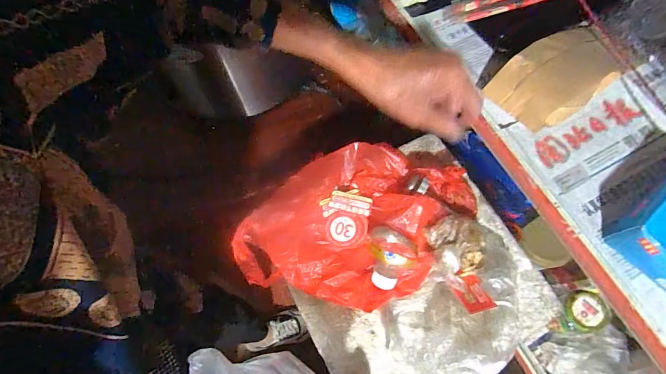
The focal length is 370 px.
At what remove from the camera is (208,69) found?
0.599 meters

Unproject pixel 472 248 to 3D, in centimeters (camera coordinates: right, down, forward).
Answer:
(16.4, 7.2, 43.1)

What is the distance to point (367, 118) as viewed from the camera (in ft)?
2.311

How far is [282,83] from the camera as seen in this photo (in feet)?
2.174

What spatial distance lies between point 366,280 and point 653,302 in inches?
11.67

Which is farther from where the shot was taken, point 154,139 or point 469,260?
point 154,139

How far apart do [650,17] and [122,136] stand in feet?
2.426

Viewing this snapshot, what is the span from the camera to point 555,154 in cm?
44.2

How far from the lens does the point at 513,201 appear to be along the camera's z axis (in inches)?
24.43

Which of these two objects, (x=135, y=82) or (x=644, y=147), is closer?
(x=644, y=147)

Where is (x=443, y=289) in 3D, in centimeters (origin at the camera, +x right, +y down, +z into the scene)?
(13.2, 12.2, 43.9)

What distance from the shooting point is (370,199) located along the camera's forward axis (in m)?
0.473

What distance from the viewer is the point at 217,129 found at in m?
0.643

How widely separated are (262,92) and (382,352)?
46.6cm

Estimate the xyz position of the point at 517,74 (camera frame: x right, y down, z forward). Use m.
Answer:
(0.218, -0.133, 0.436)

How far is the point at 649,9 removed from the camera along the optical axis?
435mm

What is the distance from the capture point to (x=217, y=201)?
0.656 m

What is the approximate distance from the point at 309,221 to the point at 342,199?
0.166 feet

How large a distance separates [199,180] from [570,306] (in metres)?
0.661

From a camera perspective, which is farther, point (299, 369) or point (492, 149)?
point (492, 149)

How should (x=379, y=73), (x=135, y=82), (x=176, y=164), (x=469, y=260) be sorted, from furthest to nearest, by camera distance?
(x=176, y=164) > (x=135, y=82) > (x=469, y=260) > (x=379, y=73)

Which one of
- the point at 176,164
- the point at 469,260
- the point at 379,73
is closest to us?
the point at 379,73

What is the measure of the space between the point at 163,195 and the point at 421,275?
445 millimetres
